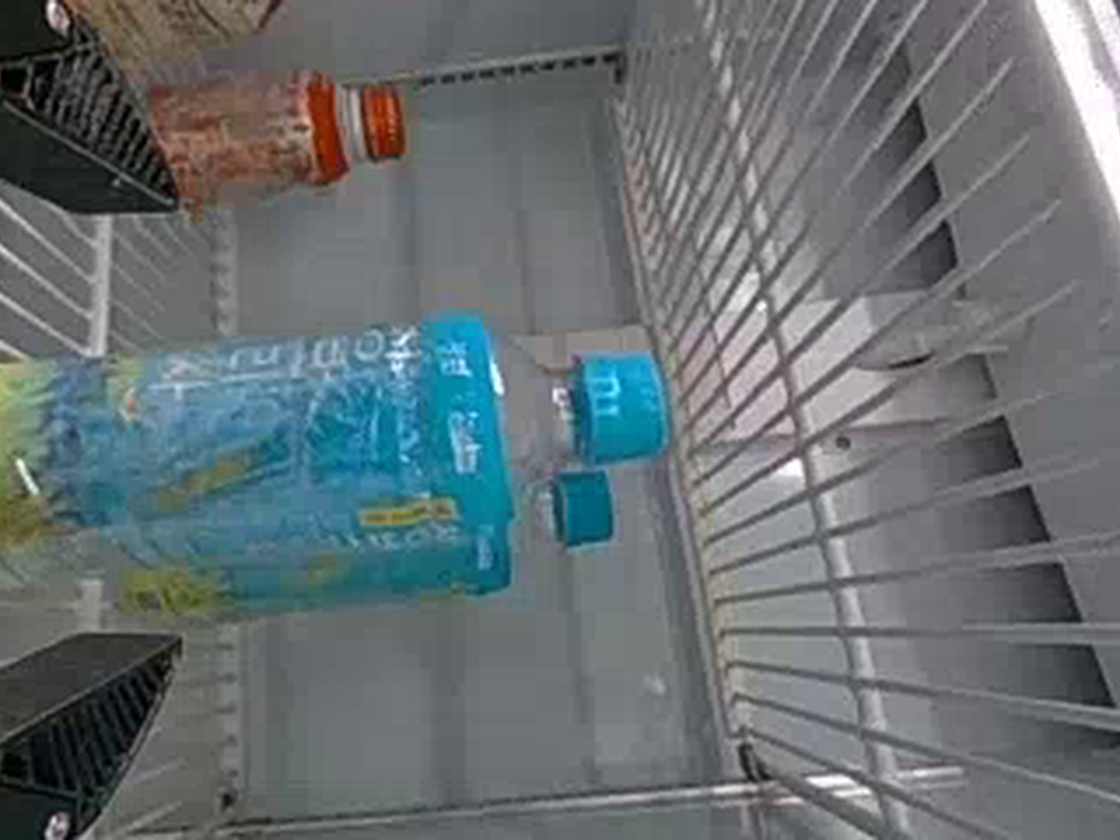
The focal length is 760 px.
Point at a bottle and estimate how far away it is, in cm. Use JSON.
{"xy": [264, 131], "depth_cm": 36.8}
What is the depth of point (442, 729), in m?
0.448
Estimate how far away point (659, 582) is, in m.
0.461
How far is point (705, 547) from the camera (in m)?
0.438
